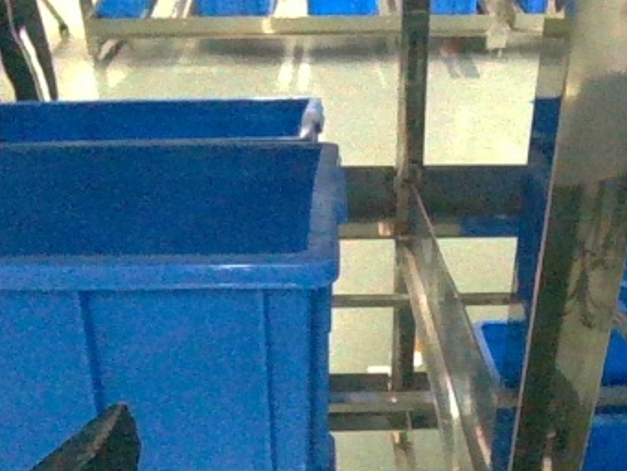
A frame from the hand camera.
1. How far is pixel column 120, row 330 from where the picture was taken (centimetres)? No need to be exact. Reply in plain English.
It's roughly 43 cm from the lens.
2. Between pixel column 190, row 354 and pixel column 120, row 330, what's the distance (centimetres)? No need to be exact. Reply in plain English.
Somewhere around 4 cm.
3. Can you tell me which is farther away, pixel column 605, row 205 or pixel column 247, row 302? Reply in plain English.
pixel column 247, row 302
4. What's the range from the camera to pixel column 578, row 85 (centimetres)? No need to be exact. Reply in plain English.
Looks like 26 cm.
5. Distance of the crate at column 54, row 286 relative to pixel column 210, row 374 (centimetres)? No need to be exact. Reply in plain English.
It's about 10 cm.
